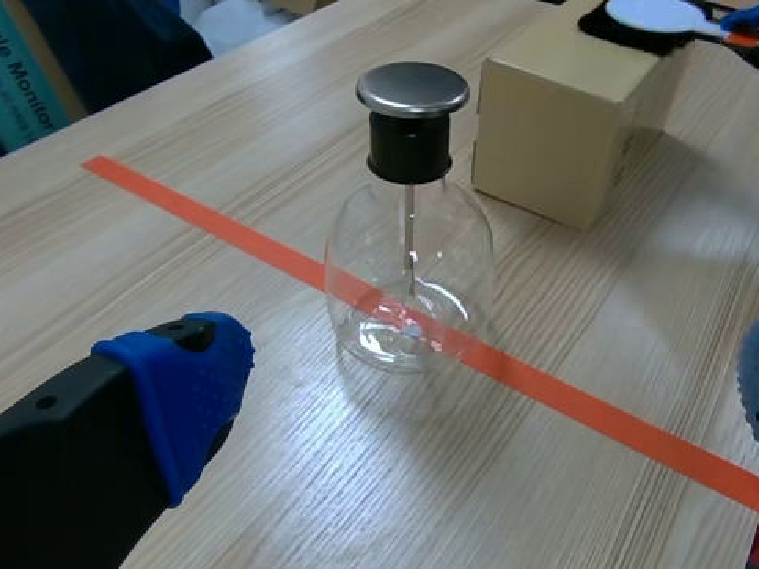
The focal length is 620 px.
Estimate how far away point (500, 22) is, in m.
0.70
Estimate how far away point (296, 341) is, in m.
0.36
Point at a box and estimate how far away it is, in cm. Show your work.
Location: (574, 106)
Edge pixels: (497, 197), (612, 44)
Size in the image = √((612 - 497)² + (197 - 44)²) = 191 px
True size ≈ 13.0 cm
Distance from the camera = focal length × true size / size in the image = 620 × 13.0 / 191 = 42.2 cm
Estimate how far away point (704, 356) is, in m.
0.37
